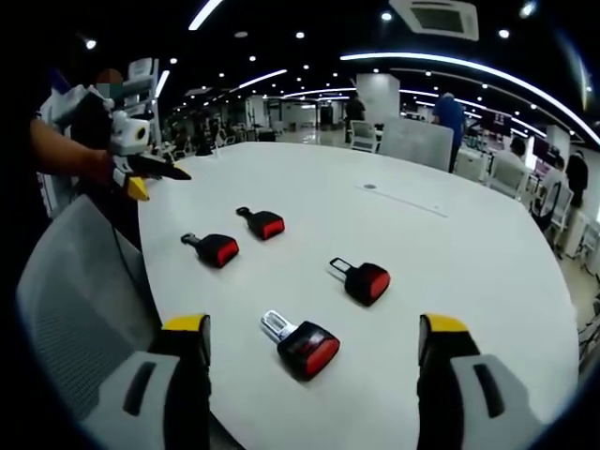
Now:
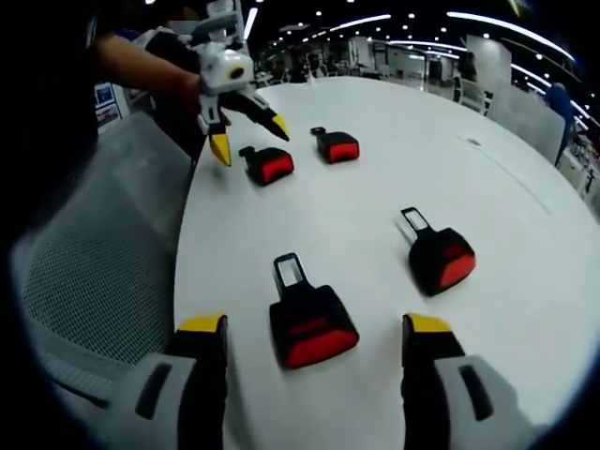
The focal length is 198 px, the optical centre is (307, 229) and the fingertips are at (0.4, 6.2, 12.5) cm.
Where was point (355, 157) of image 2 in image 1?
[282, 229]
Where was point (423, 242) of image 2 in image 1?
[351, 277]
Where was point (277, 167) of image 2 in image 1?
[226, 251]
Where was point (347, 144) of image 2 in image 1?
[275, 222]
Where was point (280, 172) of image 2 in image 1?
[230, 254]
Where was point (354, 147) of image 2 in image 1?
[280, 223]
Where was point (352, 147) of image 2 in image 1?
[279, 223]
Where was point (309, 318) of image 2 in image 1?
[307, 340]
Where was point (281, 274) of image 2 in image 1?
[270, 326]
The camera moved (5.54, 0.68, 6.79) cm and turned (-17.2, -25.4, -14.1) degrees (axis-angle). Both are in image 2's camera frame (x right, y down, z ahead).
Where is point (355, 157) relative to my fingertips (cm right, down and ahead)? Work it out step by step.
In image 1: (282, 229)
Lens distortion: too large to triangulate
Depth by eye ~ 26.5 cm
Right of the camera ~ 7.0 cm
Down from the camera ~ -10.4 cm
From the fingertips = (right, down, depth) - fingertips = (7.0, -10.4, 26.5) - (0.4, 6.2, 12.5) = (6.6, -16.6, 14.0) cm
Is that point where the fingertips would close? no
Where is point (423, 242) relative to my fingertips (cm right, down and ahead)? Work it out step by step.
In image 1: (351, 277)
Lens distortion: too large to triangulate
Depth by eye ~ 13.7 cm
Right of the camera ~ 9.2 cm
Down from the camera ~ 1.0 cm
From the fingertips = (right, down, depth) - fingertips = (9.2, 1.0, 13.7) - (0.4, 6.2, 12.5) = (8.8, -5.2, 1.2) cm
Is that point where the fingertips would close? no
